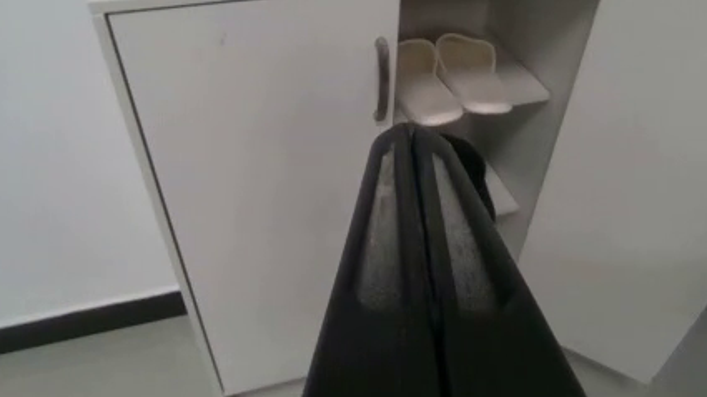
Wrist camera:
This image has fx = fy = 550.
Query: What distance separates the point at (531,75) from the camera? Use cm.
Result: The point at (531,75) sits about 70.1 cm away.
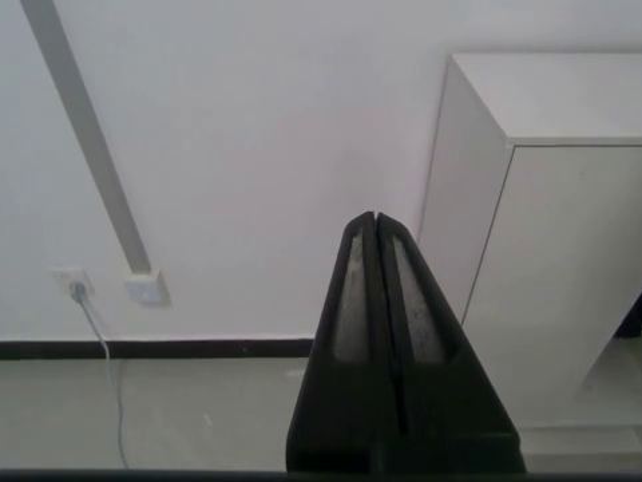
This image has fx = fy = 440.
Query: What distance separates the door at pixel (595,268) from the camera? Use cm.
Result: The door at pixel (595,268) sits about 52.0 cm away.
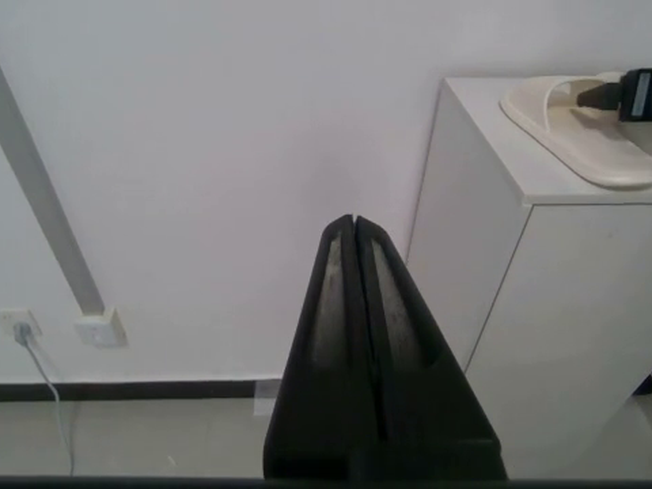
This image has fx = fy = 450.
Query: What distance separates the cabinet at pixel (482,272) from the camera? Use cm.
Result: The cabinet at pixel (482,272) sits about 44.4 cm away.
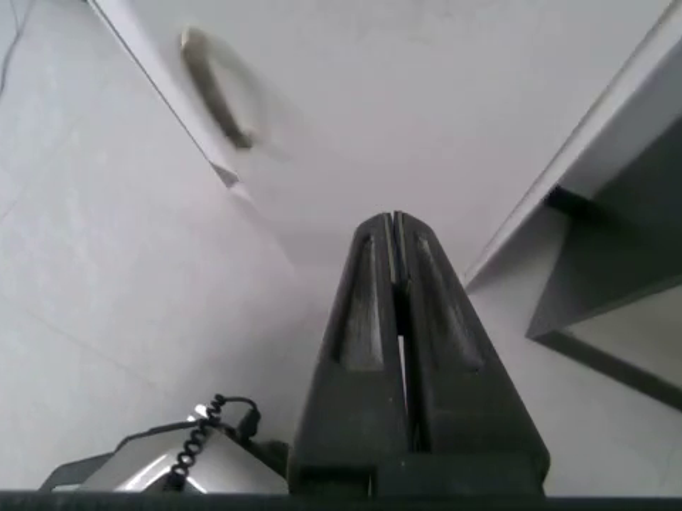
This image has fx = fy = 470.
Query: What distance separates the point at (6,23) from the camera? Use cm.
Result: The point at (6,23) sits about 120.0 cm away.
